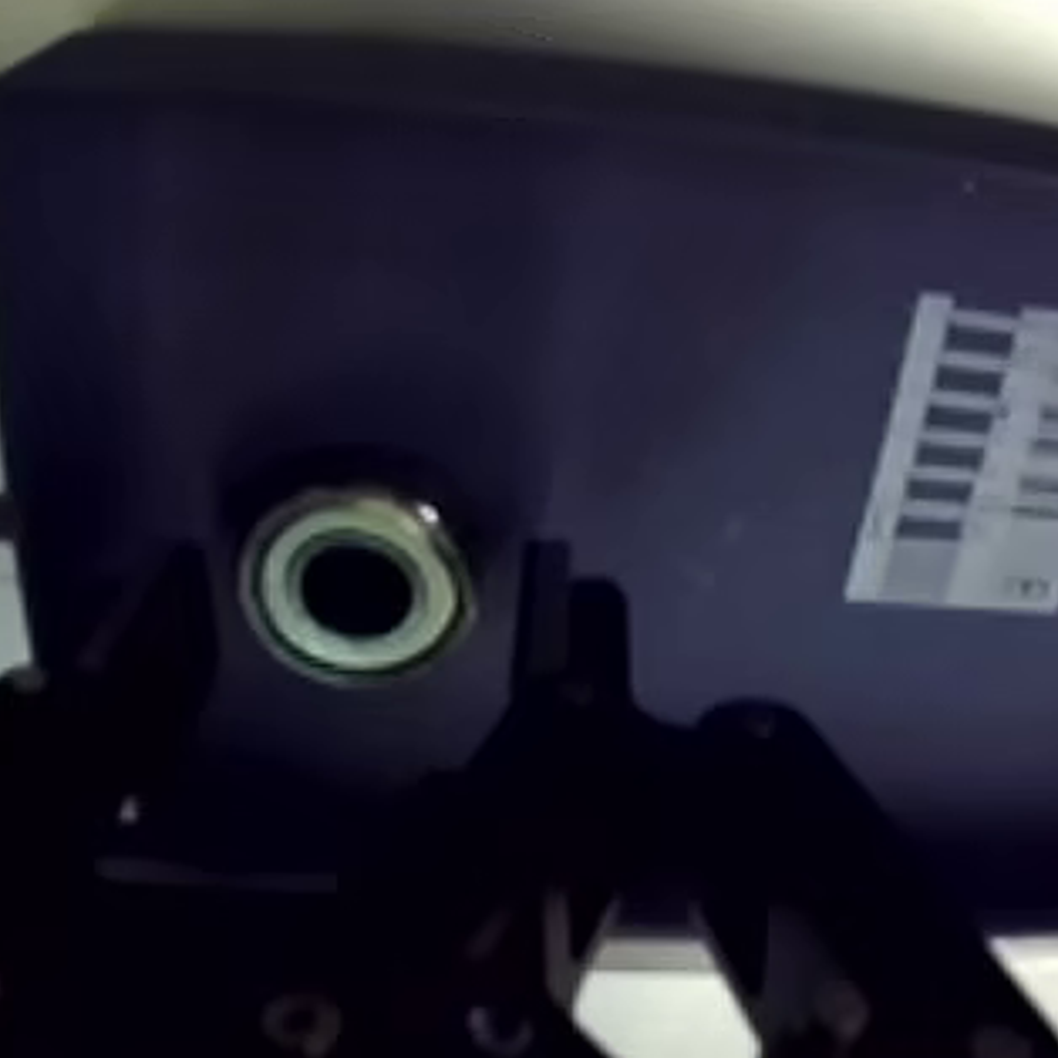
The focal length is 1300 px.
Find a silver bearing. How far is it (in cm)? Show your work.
Pixel: (352, 567)
Opposite edges: (240, 584), (470, 584)
Size in the image = 470 − 240 = 230 px
Real size ≈ 3.2 cm
Depth = focal length × real size / size in the image = 1300 × 3.2 / 230 = 18.1 cm
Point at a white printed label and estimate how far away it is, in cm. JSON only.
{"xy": [1012, 402], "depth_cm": 17.7}
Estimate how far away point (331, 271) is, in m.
0.167
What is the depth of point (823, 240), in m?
0.166
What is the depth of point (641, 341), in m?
0.173
